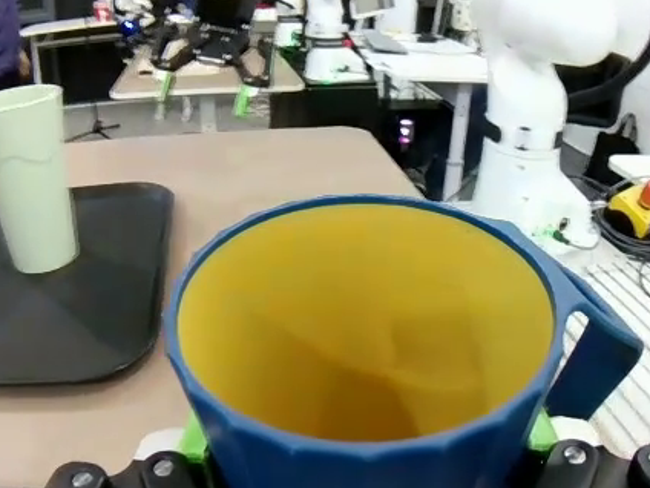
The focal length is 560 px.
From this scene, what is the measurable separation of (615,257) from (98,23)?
3955 mm

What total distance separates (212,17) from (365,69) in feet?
4.121

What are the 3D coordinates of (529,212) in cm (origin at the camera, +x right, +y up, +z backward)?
(28.8, 4.4, -74.6)

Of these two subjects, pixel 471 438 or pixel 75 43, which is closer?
pixel 471 438

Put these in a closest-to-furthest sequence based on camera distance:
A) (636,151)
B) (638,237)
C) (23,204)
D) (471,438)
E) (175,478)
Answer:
(471,438)
(175,478)
(23,204)
(638,237)
(636,151)

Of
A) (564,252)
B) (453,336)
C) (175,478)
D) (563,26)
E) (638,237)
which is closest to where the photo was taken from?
(175,478)

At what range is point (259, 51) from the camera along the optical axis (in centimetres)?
64.5

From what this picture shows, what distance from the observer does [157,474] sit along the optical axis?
97mm

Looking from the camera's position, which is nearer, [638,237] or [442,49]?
[638,237]

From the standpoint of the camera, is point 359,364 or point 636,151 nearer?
point 359,364

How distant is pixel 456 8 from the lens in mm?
4337

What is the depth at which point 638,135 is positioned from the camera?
116.70 inches

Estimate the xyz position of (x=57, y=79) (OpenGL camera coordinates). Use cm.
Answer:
(-219.4, 131.2, -402.4)

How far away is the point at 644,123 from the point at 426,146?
4.756ft

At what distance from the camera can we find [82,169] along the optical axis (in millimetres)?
700

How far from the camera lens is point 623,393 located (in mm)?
531

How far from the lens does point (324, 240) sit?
0.434 feet

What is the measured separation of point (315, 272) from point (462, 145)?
187.6 centimetres

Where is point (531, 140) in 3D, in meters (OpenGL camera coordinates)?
(0.281, 0.141, -0.713)

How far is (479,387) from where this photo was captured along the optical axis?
5.07 inches

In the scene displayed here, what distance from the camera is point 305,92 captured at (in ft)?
5.716

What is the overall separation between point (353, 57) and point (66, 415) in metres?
1.654

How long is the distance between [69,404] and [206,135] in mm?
573
